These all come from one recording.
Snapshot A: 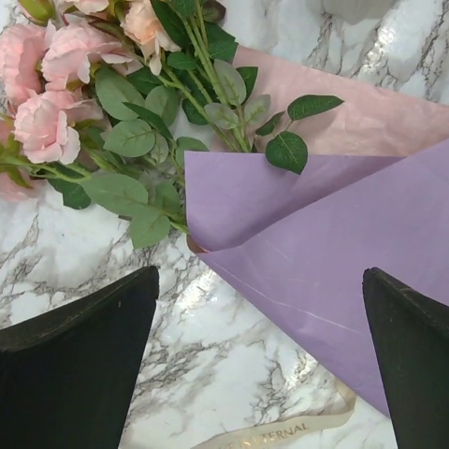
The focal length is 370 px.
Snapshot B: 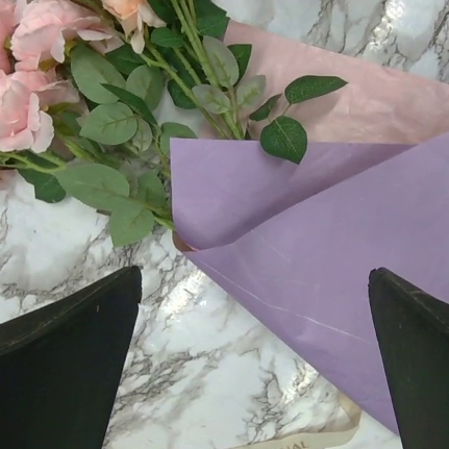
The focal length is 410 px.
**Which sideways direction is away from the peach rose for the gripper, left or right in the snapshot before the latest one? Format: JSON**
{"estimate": "right"}

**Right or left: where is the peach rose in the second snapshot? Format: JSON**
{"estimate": "left"}

